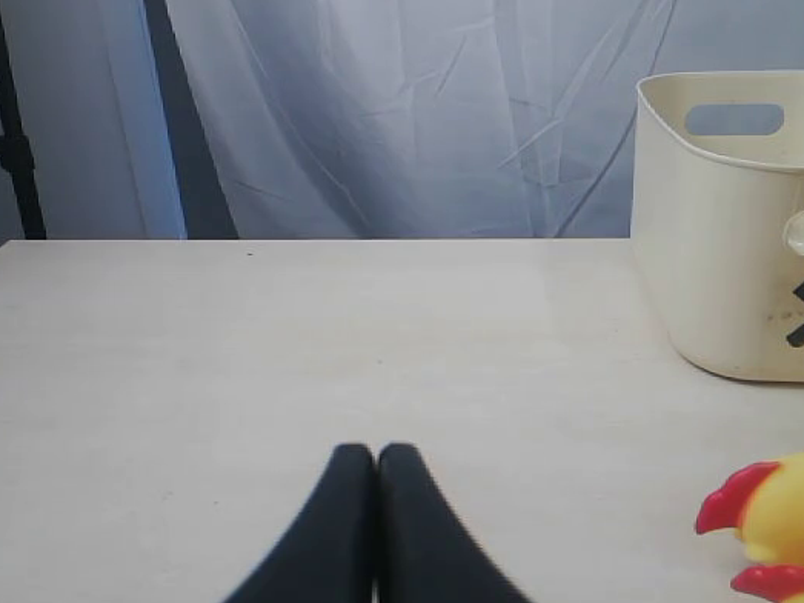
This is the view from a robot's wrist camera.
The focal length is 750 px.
Does the hand have to go higher or lower in its camera image to point at the small chicken at (794,506)? Should be down.
How much do the fingers need to go left or right to get in line with the small chicken at (794,506)? Round it. Roughly 7 in right.
Approach-axis distance from fingertips to the small chicken at (794,506), please. Round it. Roughly 7 in.
